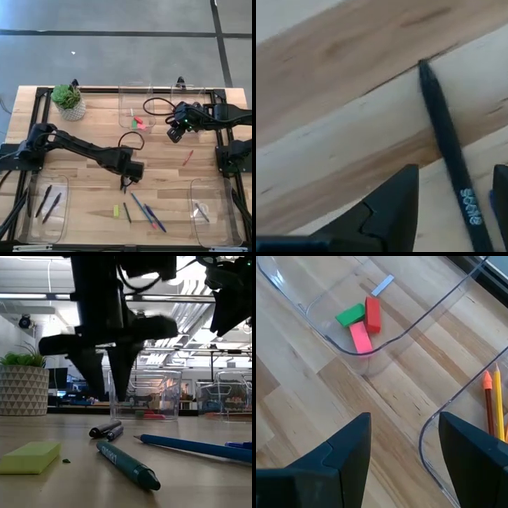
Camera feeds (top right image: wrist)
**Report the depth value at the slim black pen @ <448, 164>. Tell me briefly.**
Roughly 13.9 cm from the viewpoint.

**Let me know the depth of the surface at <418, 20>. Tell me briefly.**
Roughly 14.1 cm from the viewpoint.

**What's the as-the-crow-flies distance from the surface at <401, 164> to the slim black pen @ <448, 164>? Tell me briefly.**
Roughly 2.4 cm.

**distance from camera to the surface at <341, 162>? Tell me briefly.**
About 15.2 cm from the camera.

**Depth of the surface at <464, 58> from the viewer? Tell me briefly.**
Looks like 13.8 cm.

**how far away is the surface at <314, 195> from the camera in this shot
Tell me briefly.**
Depth: 15.5 cm.

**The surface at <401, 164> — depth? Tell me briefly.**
Somewhere near 14.7 cm.

